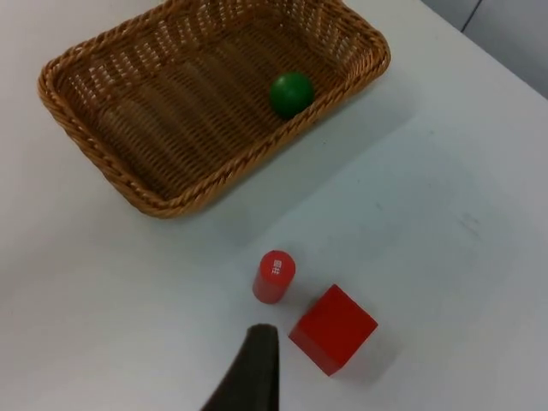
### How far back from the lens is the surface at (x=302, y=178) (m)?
The depth is 0.520 m.

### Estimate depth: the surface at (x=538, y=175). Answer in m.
That's 0.555 m.

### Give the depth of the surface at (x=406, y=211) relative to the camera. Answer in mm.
518 mm from the camera.

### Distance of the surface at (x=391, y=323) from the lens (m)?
It's about 0.469 m away.

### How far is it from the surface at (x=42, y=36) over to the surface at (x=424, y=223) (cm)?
Just about 43.9 cm.

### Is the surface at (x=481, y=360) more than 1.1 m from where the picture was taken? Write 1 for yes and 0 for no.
0

